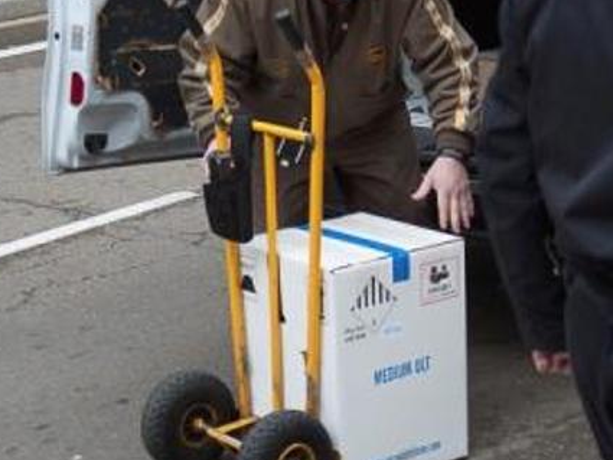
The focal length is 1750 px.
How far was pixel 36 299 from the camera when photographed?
674 cm

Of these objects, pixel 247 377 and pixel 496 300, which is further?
pixel 496 300

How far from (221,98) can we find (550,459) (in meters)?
1.40

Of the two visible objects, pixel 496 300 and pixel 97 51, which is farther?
pixel 496 300

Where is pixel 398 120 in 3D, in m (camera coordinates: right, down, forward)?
(0.28, -0.34, 5.36)

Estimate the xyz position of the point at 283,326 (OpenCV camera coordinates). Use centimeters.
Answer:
(-6, 26, 478)

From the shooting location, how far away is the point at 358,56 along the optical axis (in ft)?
16.7

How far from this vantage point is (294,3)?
5005 mm

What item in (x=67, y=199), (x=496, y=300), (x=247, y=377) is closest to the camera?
(x=247, y=377)

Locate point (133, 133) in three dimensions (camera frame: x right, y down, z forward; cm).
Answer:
(-55, -31, 555)

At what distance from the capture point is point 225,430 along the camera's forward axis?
492 centimetres

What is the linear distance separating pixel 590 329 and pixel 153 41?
306cm

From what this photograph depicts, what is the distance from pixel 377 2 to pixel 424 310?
91cm

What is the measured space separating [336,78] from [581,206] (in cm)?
251

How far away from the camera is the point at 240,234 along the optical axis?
4.63 meters

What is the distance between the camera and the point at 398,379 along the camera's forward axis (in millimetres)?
4814

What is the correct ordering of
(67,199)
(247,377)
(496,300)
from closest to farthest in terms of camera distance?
1. (247,377)
2. (496,300)
3. (67,199)

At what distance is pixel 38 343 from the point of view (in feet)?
20.4

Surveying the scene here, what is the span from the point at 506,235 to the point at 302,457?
6.25ft

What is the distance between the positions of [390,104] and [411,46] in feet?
0.83

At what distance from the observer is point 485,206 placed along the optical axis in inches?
116

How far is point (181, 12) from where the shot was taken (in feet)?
18.2
